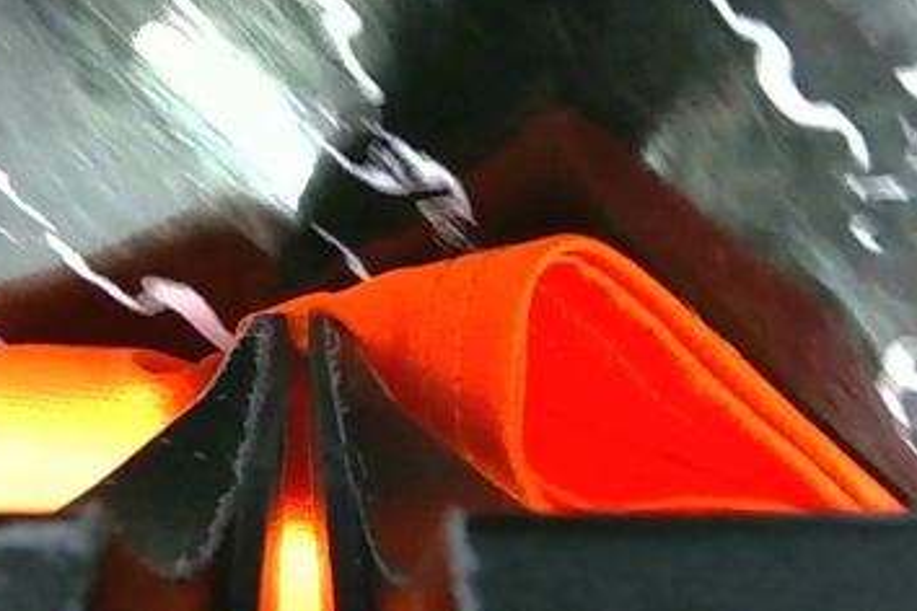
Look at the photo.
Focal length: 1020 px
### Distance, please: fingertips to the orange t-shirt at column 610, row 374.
4.5 cm.

